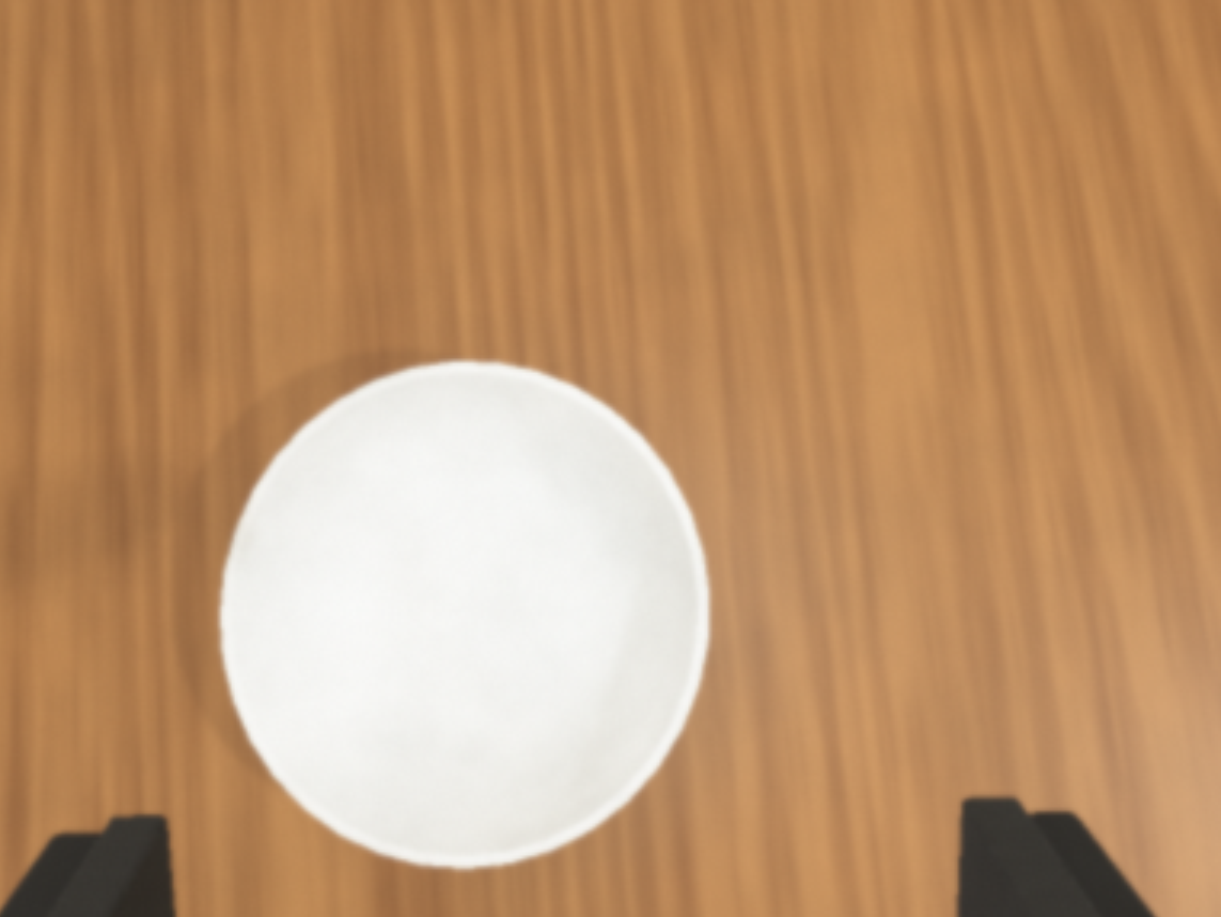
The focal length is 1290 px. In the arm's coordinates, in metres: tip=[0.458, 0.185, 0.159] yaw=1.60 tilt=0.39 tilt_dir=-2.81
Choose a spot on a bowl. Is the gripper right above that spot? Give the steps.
Bowl: pixel (466, 614)
Going straight down, the gripper lands at: (660, 721)
Gap right in the image ≈ -0.066 m
Gap up in the image ≈ 0.034 m
Image right, in the arm's axes = (cos(yaw), sin(yaw)) = (cos(1.60), sin(1.60)) = (-0.029, 1.000)
Image up, in the arm's axes = (-sin(yaw), cos(yaw)) = (-1.000, -0.029)
Move = gap right × image right + gap up × image up = -0.066 × (-0.029, 1.000) + 0.034 × (-1.000, -0.029) = (-0.032, -0.067) m
New position = tip + move = (0.458, 0.185) + (-0.032, -0.067) = (0.426, 0.118) m
Distance to move = √((-0.032)² + (-0.067)²) = 0.074 m
Lined up (within 0.02 m)? 0.074 ≥ 0.02, so no
